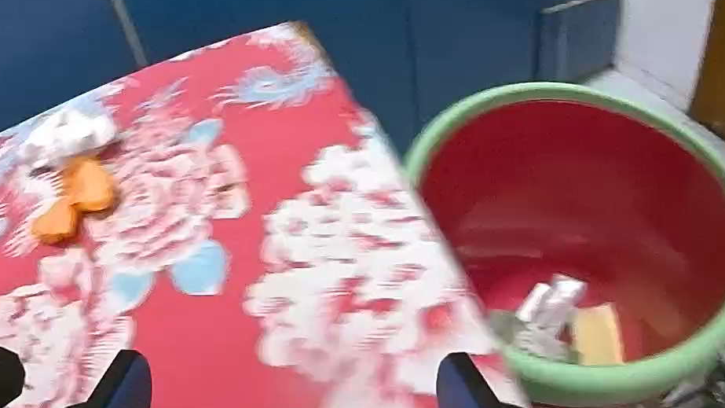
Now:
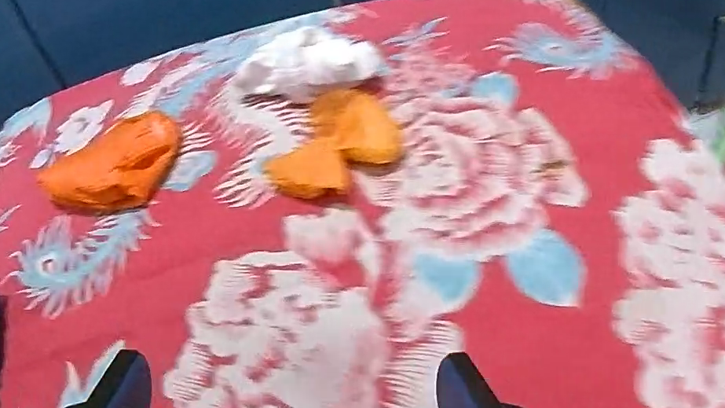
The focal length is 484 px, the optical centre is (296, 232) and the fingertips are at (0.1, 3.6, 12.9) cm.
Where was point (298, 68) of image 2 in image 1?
[55, 145]
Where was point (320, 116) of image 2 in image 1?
[66, 180]
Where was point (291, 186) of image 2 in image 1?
[43, 236]
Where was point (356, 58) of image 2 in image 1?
[94, 130]
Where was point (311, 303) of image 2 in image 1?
[48, 316]
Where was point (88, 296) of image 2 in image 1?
out of view
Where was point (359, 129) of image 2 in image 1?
[83, 187]
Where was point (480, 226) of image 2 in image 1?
[159, 246]
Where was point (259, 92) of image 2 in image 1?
[38, 166]
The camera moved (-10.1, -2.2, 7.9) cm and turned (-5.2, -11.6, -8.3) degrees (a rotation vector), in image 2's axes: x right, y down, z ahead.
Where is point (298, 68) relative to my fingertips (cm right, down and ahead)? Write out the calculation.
In image 1: (55, 145)
Lens distortion: too large to triangulate
Depth by eye ≈ 27.4 cm
Right of the camera ≈ 0.1 cm
Down from the camera ≈ -9.6 cm
Offset = (right, down, depth) − fingertips = (0.1, -9.6, 27.4) − (0.1, 3.6, 12.9) = (0.0, -13.2, 14.5) cm
If I closed now, would that point be between the fingertips? no
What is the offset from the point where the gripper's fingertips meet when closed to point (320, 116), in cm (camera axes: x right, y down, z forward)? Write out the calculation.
In image 1: (66, 180)
Lens distortion: too large to triangulate
Depth by eye ≈ 25.4 cm
Right of the camera = (x − centre x) × depth ÷ focal length = (320 − 296) × 25.4 ÷ 484 = 1.3 cm
Down from the camera = (y − centre y) × depth ÷ focal length = (116 − 232) × 25.4 ÷ 484 = -6.1 cm
Offset = (right, down, depth) − fingertips = (1.3, -6.1, 25.4) − (0.1, 3.6, 12.9) = (1.2, -9.7, 12.5) cm
If I closed now, would that point be between the fingertips? no
